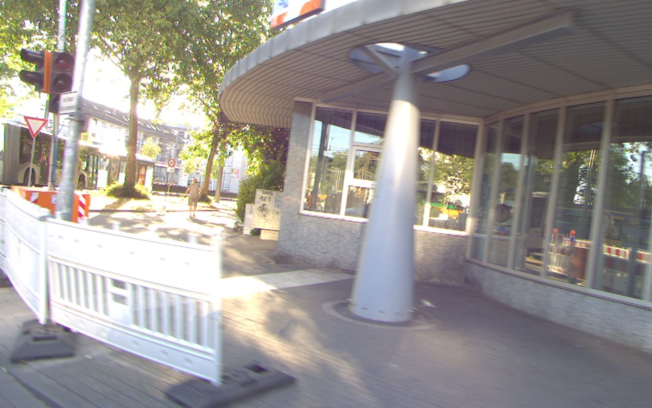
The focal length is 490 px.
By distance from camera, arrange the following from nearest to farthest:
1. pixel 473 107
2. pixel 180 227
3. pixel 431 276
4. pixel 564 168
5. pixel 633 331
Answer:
pixel 633 331, pixel 564 168, pixel 473 107, pixel 431 276, pixel 180 227

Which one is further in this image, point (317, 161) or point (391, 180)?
point (317, 161)

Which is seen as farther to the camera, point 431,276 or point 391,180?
point 431,276

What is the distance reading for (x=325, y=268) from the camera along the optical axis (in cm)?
918

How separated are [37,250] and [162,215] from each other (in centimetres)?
1576

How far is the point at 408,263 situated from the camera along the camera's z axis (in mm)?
5929

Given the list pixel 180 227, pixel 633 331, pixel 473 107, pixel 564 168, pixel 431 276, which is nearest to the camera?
pixel 633 331

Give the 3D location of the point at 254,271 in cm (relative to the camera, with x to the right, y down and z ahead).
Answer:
(-122, 111, 844)

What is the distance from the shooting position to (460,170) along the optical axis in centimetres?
902

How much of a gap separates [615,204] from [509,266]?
2.12 meters

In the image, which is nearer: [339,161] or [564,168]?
[564,168]

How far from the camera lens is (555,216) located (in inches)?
258

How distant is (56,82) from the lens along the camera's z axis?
24.0 ft

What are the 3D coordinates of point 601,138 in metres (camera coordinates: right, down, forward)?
(3.76, -0.86, 6.40)

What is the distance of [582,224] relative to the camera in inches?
256

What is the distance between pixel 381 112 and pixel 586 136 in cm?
363

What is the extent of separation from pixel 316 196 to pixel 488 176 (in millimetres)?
3259

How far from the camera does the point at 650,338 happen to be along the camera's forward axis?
531cm

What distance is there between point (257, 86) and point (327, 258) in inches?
128

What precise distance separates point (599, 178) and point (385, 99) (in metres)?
3.62

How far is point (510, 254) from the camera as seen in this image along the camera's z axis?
787 centimetres

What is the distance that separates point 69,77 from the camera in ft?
24.3

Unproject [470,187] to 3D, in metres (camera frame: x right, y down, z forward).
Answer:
(2.72, -0.30, 8.98)
